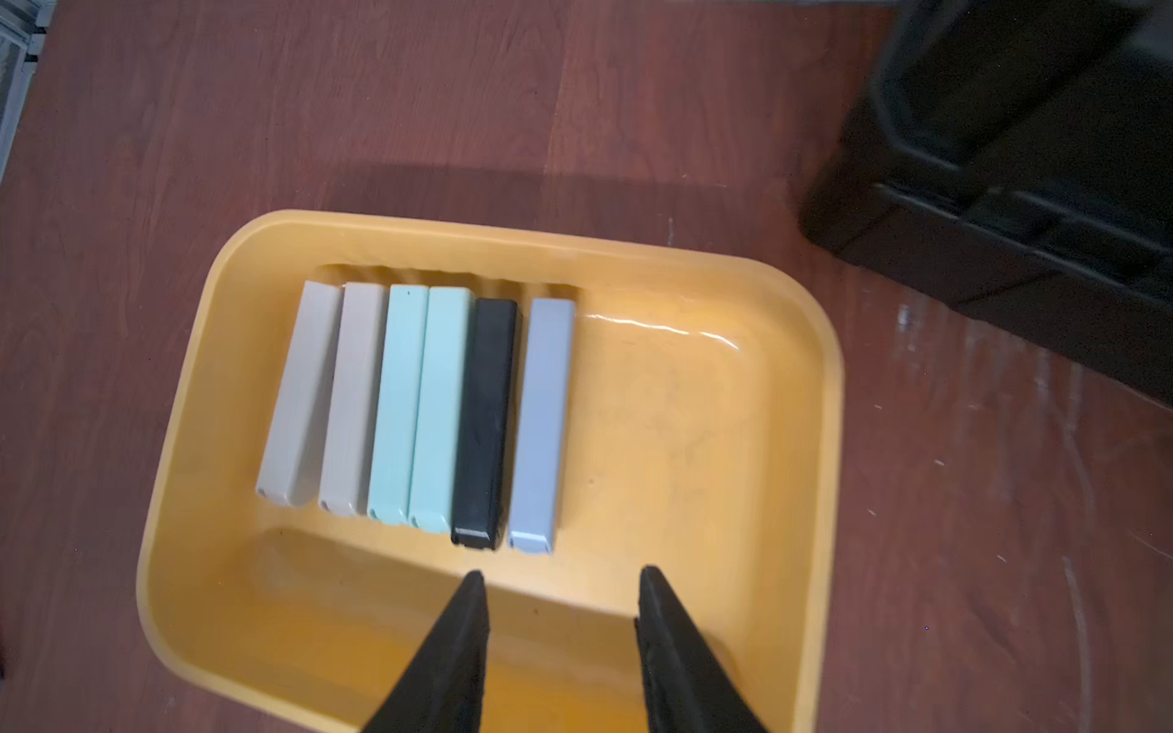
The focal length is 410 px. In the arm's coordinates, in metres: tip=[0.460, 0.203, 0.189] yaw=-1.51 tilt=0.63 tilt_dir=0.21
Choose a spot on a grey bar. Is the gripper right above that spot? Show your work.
Grey bar: at (551, 314)
Going straight down, the gripper lands at: (602, 489)
Gap right in the picture ~ -0.029 m
Gap up in the picture ~ 0.100 m
Picture right, in the arm's axes = (cos(yaw), sin(yaw)) = (cos(-1.51), sin(-1.51)) = (0.061, -0.998)
Picture up, in the arm's axes = (-sin(yaw), cos(yaw)) = (0.998, 0.061)
Move = gap right * picture right + gap up * picture up = -0.029 * (0.061, -0.998) + 0.100 * (0.998, 0.061) = (0.098, 0.035) m
Target = tip + move = (0.460, 0.203) + (0.098, 0.035) = (0.558, 0.238) m
Length of the move = sqrt(0.098**2 + 0.035**2) = 0.104 m
Lined up (within 0.02 m)? 0.104 >= 0.02, so no
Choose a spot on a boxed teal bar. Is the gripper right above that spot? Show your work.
Boxed teal bar: at (409, 296)
Going straight down, the gripper lands at: (602, 489)
Gap right in the picture ~ -0.121 m
Gap up in the picture ~ 0.115 m
Picture right, in the arm's axes = (cos(yaw), sin(yaw)) = (cos(-1.51), sin(-1.51)) = (0.061, -0.998)
Picture up, in the arm's axes = (-sin(yaw), cos(yaw)) = (0.998, 0.061)
Move = gap right * picture right + gap up * picture up = -0.121 * (0.061, -0.998) + 0.115 * (0.998, 0.061) = (0.107, 0.128) m
Target = tip + move = (0.460, 0.203) + (0.107, 0.128) = (0.567, 0.331) m
Length of the move = sqrt(0.107**2 + 0.128**2) = 0.167 m
Lined up (within 0.02 m)? 0.167 >= 0.02, so no
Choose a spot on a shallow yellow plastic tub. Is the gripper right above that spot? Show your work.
Shallow yellow plastic tub: at (291, 604)
Going straight down, the gripper lands at: (602, 489)
Gap right in the picture ~ -0.214 m
Gap up in the picture ~ -0.076 m
Picture right, in the arm's axes = (cos(yaw), sin(yaw)) = (cos(-1.51), sin(-1.51)) = (0.061, -0.998)
Picture up, in the arm's axes = (-sin(yaw), cos(yaw)) = (0.998, 0.061)
Move = gap right * picture right + gap up * picture up = -0.214 * (0.061, -0.998) + (-0.076) * (0.998, 0.061) = (-0.089, 0.209) m
Target = tip + move = (0.460, 0.203) + (-0.089, 0.209) = (0.371, 0.412) m
Length of the move = sqrt((-0.089)**2 + 0.209**2) = 0.227 m
Lined up (within 0.02 m)? 0.227 >= 0.02, so no
